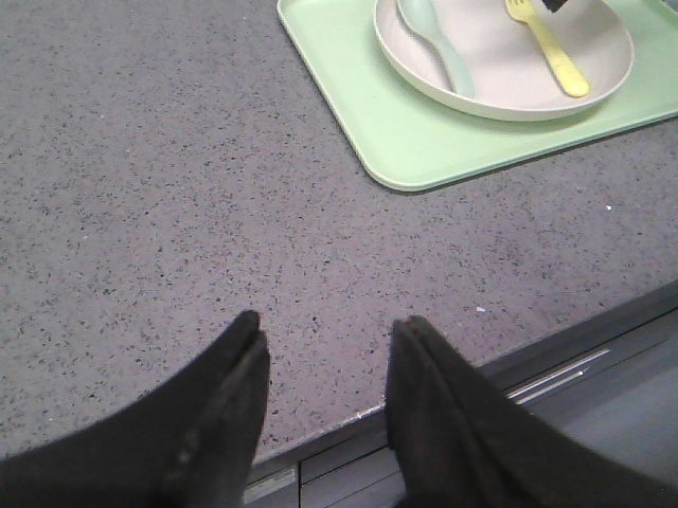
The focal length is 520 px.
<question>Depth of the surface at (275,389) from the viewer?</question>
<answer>29 centimeters.</answer>
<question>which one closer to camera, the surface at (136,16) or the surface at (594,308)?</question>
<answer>The surface at (594,308).</answer>
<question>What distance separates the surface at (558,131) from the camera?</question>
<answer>42 centimeters.</answer>
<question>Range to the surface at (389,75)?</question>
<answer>45 centimeters.</answer>
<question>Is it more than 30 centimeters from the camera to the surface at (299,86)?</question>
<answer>Yes.</answer>
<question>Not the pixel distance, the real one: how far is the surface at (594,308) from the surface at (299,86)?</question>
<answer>28 centimeters.</answer>
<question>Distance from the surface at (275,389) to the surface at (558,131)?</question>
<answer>30 centimeters.</answer>
